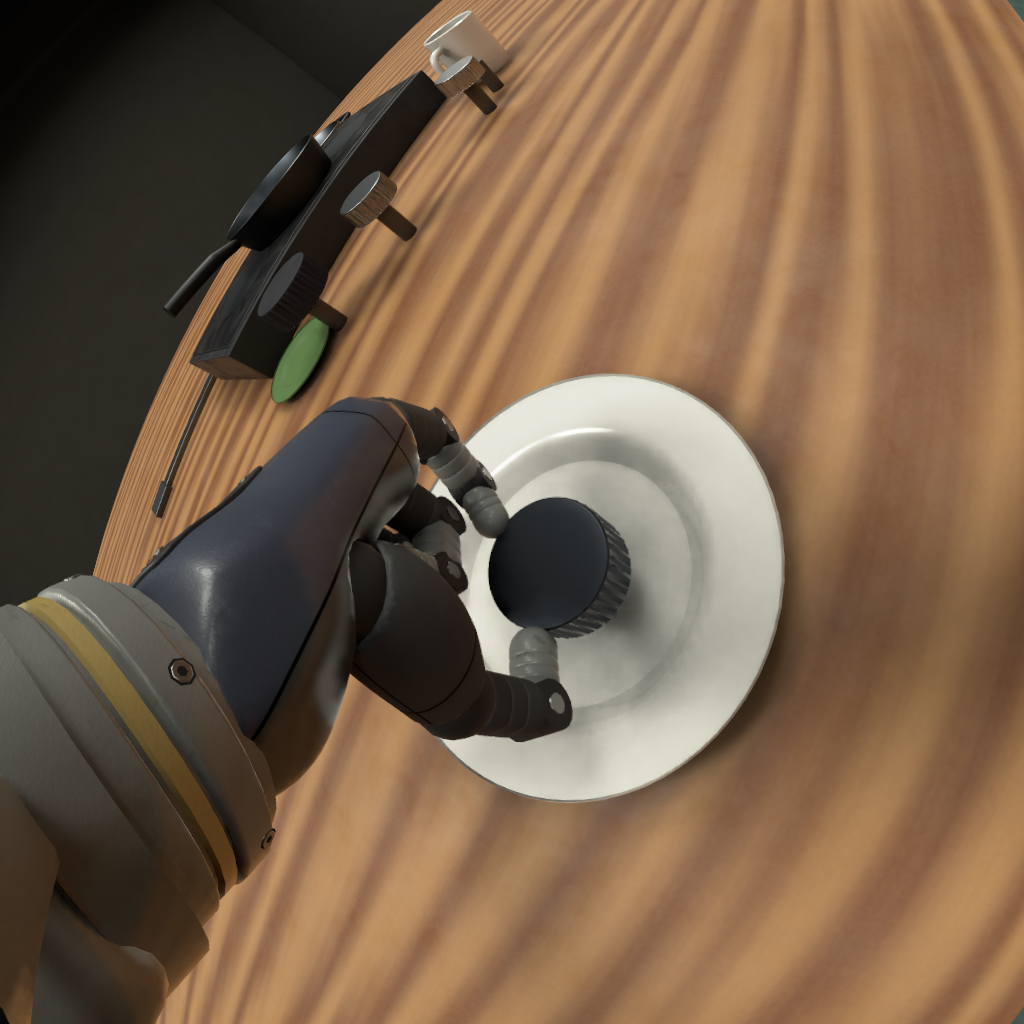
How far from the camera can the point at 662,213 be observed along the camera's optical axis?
0.835ft

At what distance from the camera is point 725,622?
15.9 centimetres

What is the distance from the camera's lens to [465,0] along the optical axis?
3.173 feet

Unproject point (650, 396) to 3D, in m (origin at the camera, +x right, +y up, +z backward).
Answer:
(0.057, 0.047, -0.203)

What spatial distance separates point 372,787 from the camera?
24.7 cm

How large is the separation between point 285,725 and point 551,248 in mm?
313

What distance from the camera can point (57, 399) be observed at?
4173 millimetres

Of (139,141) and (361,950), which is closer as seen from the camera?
(361,950)

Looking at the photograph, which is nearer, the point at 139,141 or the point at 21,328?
the point at 21,328

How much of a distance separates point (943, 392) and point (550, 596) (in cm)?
16.9

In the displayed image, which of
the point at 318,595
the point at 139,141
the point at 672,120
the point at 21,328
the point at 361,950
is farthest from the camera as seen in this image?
the point at 139,141

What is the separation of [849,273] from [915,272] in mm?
32

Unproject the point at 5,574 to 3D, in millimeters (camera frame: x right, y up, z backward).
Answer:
(-5967, -736, -3954)

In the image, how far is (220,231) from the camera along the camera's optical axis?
5.121m

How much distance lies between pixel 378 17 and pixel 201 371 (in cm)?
655.8

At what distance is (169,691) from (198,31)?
27.484 feet

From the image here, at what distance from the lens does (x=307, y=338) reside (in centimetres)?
47.6

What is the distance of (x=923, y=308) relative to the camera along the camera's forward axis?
6.06 inches

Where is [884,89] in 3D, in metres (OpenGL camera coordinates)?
(0.230, 0.261, -0.181)

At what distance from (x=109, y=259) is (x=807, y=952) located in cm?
700.6

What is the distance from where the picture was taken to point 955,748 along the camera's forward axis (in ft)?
0.359

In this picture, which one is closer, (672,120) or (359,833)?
(359,833)

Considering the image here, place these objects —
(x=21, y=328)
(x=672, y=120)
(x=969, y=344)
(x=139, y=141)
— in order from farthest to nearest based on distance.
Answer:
(x=139, y=141), (x=21, y=328), (x=672, y=120), (x=969, y=344)
